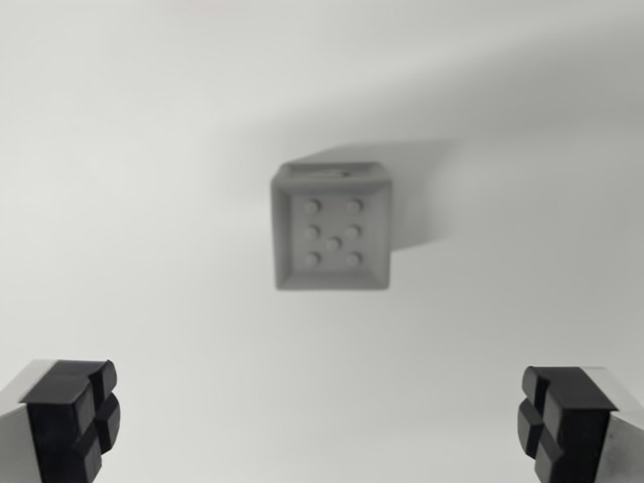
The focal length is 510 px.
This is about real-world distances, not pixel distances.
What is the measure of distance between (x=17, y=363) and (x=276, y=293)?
0.542 feet

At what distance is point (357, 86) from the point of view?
0.864 feet

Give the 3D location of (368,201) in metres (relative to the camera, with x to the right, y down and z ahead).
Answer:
(0.018, -0.019, 0.230)

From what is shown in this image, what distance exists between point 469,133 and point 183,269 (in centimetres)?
17.5

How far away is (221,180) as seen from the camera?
0.912ft

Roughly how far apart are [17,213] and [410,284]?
223 mm

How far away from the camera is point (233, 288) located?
296 millimetres

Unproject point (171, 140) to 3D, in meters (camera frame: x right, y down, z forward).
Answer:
(-0.084, -0.055, 0.272)

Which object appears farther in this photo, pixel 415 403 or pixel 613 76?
pixel 415 403

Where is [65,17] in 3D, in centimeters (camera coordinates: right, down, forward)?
(-13.1, -11.2, 25.5)

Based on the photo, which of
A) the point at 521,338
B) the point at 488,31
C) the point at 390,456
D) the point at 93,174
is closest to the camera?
the point at 488,31

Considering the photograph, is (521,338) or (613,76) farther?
(521,338)

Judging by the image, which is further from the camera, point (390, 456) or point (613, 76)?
point (390, 456)

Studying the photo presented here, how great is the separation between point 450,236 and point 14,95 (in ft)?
0.798

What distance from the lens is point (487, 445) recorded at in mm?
326

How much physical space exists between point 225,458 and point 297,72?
24.1 centimetres

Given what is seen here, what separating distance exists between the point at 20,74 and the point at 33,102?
0.014 m

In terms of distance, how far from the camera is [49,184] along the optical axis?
0.280m

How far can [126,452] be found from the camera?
1.080ft

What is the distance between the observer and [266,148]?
0.895 ft

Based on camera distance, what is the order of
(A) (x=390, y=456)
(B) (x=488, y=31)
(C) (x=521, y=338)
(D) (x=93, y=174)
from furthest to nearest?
(A) (x=390, y=456)
(C) (x=521, y=338)
(D) (x=93, y=174)
(B) (x=488, y=31)

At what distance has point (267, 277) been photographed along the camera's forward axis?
29.4cm

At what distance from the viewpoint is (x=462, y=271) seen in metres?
0.292
